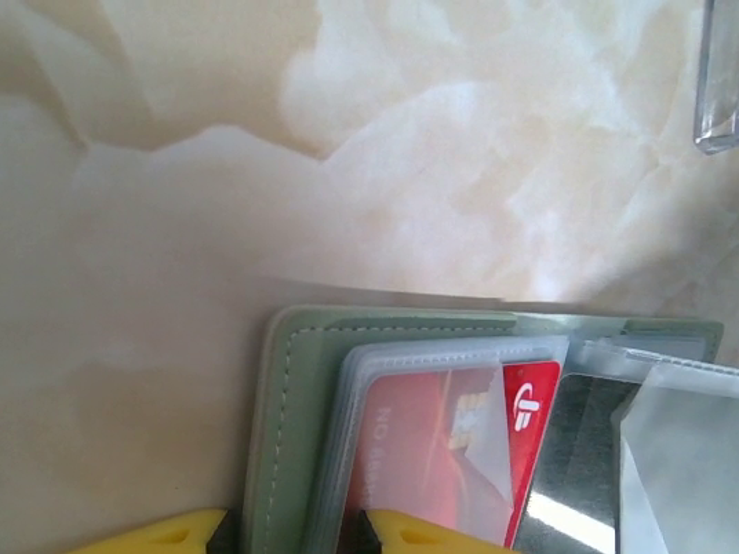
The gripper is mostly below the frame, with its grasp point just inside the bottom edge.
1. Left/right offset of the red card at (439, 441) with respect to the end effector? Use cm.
right by 2.7
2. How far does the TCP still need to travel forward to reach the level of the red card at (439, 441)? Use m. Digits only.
0.014
